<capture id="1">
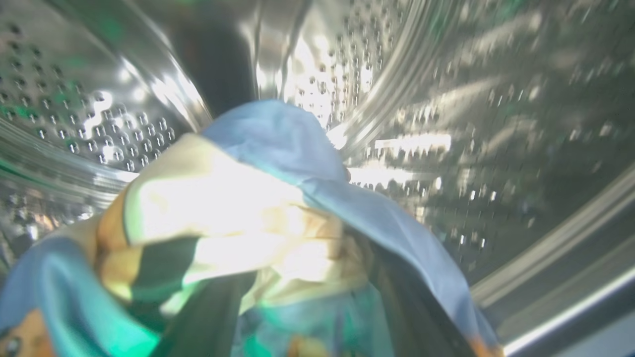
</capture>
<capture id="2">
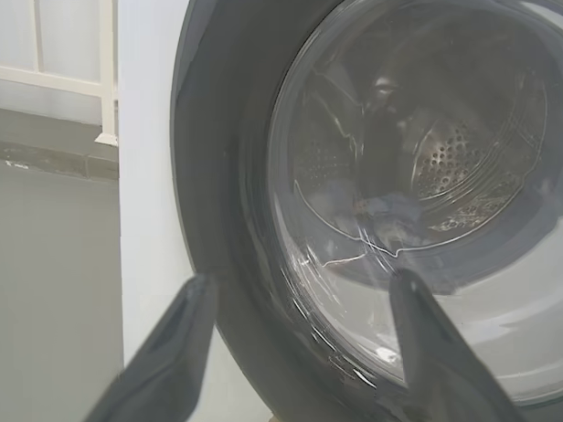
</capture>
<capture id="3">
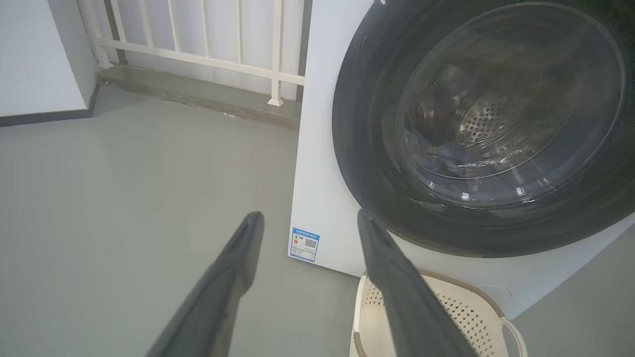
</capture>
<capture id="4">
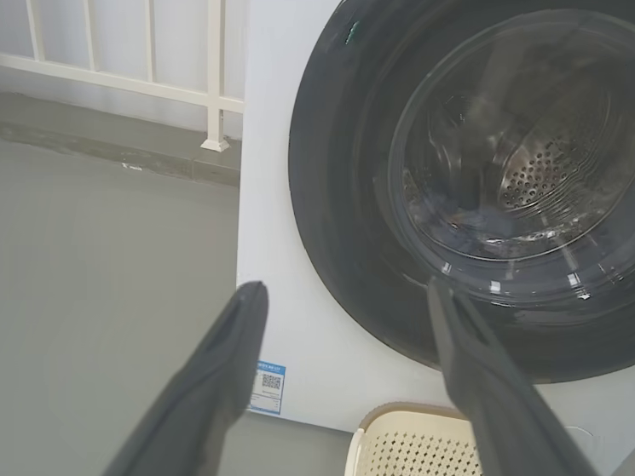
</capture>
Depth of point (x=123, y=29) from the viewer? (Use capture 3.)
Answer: Roughly 1244 mm
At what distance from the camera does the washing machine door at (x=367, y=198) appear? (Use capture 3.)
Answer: Roughly 458 mm
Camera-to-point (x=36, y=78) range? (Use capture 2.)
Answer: Roughly 1263 mm
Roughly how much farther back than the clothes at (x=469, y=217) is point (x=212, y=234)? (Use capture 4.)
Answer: Roughly 597 mm
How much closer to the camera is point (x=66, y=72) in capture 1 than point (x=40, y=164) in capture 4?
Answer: 1037 mm
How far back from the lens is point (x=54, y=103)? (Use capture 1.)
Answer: Roughly 204 mm
